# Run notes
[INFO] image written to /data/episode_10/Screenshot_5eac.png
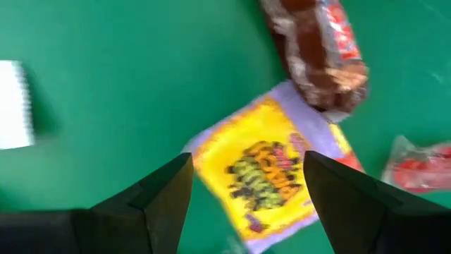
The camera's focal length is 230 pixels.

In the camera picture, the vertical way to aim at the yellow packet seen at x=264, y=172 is down.
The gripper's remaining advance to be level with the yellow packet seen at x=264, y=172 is 0.012 m.
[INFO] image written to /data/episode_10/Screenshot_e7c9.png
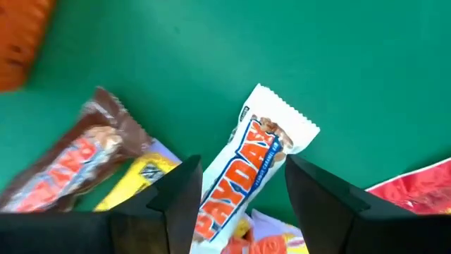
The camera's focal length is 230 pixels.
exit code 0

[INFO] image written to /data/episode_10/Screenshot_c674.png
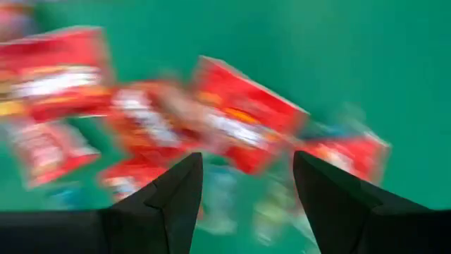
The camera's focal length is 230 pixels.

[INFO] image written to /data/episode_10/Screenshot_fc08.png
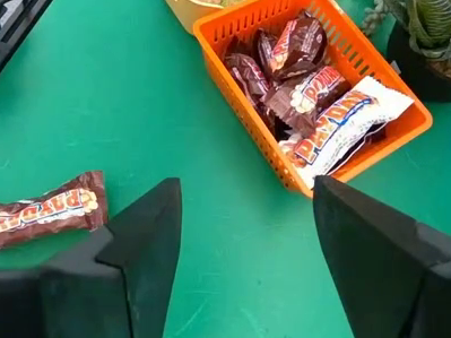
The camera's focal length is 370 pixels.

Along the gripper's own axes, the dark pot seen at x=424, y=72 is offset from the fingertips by 0.155 m right, 0.002 m up and 0.188 m forward.
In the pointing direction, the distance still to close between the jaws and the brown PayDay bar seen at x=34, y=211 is 0.111 m.
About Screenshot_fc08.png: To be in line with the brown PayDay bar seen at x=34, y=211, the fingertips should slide 0.127 m left.
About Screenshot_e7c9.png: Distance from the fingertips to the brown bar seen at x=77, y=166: 0.084 m.
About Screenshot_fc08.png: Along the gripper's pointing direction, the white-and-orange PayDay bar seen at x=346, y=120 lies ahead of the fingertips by 0.148 m.
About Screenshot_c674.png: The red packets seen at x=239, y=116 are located 0.076 m from the end effector's fingertips.
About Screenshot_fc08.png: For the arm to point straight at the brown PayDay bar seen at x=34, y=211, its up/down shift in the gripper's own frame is 0.075 m down.
